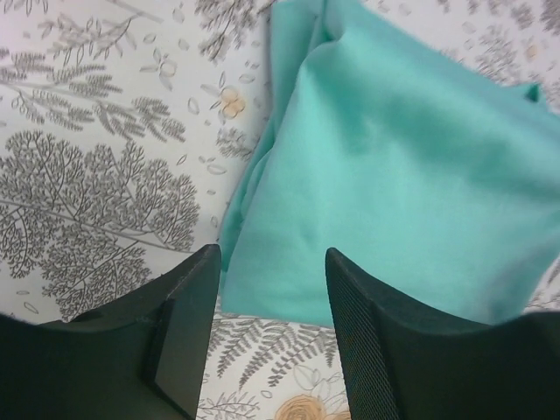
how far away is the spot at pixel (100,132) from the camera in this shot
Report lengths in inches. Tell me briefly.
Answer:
The distance from the camera to the spot at pixel (100,132) is 7.4 in.
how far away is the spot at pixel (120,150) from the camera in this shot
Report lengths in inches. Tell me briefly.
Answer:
The distance from the camera to the spot at pixel (120,150) is 7.5 in.
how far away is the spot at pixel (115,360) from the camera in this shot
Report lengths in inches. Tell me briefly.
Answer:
The distance from the camera to the spot at pixel (115,360) is 2.2 in.
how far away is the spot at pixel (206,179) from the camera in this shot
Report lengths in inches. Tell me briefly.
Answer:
The distance from the camera to the spot at pixel (206,179) is 8.2 in.
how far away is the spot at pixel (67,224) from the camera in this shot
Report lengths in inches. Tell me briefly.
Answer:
The distance from the camera to the spot at pixel (67,224) is 7.4 in.
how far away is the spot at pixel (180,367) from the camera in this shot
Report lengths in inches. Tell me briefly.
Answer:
The distance from the camera to the spot at pixel (180,367) is 3.6 in.
